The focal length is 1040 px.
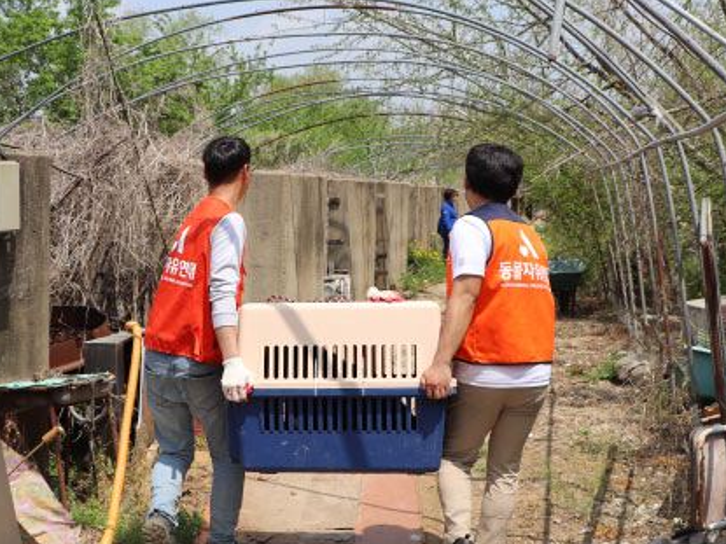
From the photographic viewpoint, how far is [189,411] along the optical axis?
466 cm

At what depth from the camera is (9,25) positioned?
30.5m

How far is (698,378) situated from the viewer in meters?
6.76

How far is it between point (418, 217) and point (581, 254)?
918 cm

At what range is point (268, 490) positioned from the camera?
20.6ft

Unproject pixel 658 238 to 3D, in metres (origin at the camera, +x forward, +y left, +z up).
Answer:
(7.69, -2.15, 0.25)

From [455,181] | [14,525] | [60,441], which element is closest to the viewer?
[14,525]

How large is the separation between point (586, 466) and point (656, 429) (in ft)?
2.93

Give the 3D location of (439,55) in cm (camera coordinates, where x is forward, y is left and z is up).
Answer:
(1521, -112, 318)

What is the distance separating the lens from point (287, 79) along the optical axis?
4097 cm

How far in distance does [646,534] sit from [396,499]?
142cm

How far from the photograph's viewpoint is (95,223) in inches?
312

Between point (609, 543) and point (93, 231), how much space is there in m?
4.53

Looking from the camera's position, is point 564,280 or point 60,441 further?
point 564,280

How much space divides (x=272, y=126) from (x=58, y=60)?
6751 mm

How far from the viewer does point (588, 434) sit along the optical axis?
25.5 ft

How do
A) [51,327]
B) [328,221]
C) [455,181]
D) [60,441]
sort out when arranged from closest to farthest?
[60,441] < [51,327] < [328,221] < [455,181]

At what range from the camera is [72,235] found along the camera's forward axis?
26.1 feet

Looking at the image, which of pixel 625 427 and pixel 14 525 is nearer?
pixel 14 525

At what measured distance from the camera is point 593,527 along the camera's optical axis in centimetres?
556

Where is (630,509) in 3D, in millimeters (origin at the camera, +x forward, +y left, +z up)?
(5855, -1472, -1310)

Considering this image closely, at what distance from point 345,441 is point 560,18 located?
1817mm

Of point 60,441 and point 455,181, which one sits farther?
point 455,181
